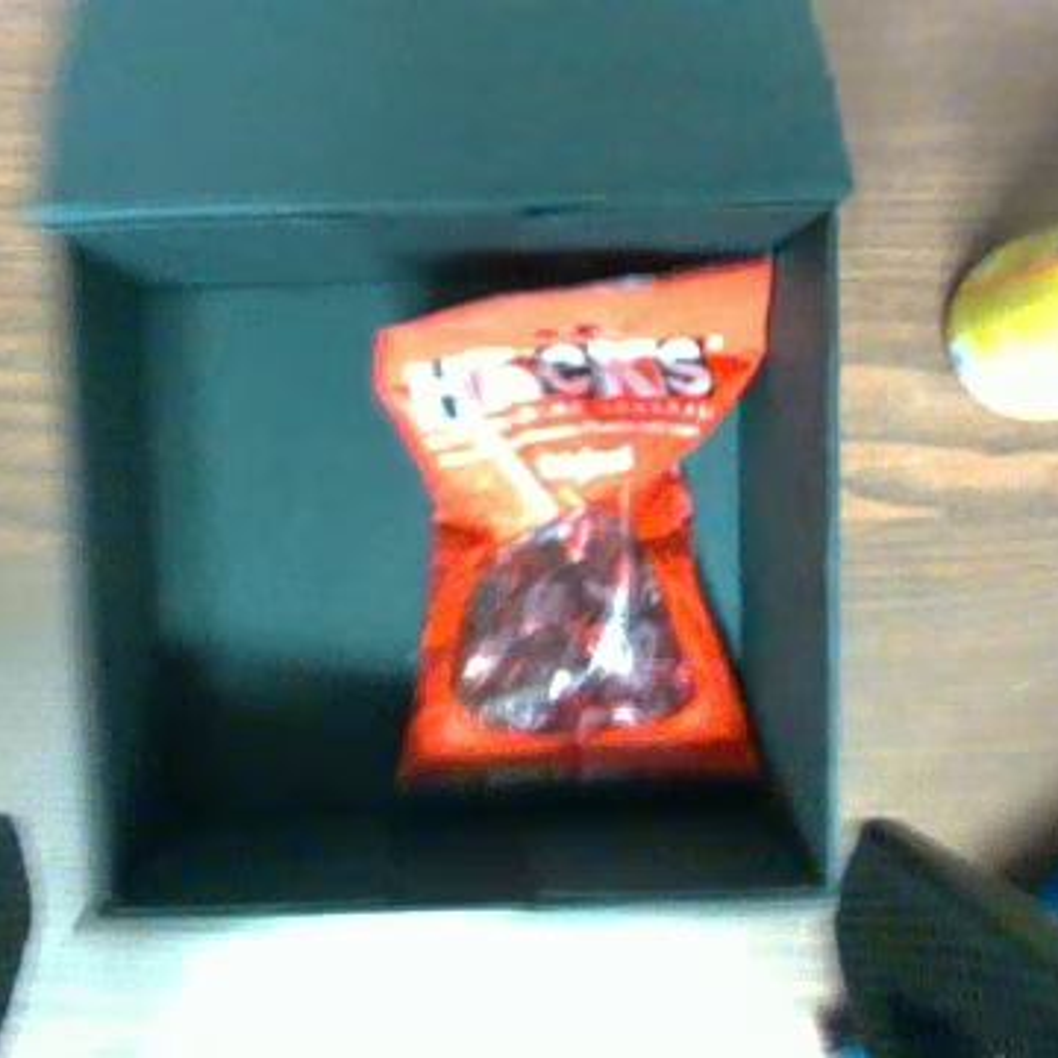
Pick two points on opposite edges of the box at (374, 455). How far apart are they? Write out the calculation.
True size ≈ 19.7 cm
Opposite edges: (77, 455), (836, 455)
Apparent size = 836 − 77 = 759 px
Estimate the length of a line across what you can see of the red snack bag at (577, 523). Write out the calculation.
True size ≈ 14.0 cm
Opposite edges: (572, 288), (584, 770)
Apparent size = √((584 − 572)² + (770 − 288)²) = 482 px
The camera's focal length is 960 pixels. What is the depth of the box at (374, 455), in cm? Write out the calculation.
Distance = focal length × true size ÷ apparent size = 960 × 19.7 ÷ 759 = 24.9 cm
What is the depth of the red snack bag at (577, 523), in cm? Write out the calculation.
Distance = focal length × true size ÷ apparent size = 960 × 14.0 ÷ 482 = 27.9 cm
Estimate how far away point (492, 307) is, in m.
0.26
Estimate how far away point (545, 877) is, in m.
0.26
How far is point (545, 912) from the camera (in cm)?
24.9
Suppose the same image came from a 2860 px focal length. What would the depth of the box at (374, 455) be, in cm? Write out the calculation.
Distance = focal length × true size ÷ apparent size = 2860 × 19.7 ÷ 759 = 74.2 cm
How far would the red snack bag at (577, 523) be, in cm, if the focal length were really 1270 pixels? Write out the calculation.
Distance = focal length × true size ÷ apparent size = 1270 × 14.0 ÷ 482 = 36.9 cm
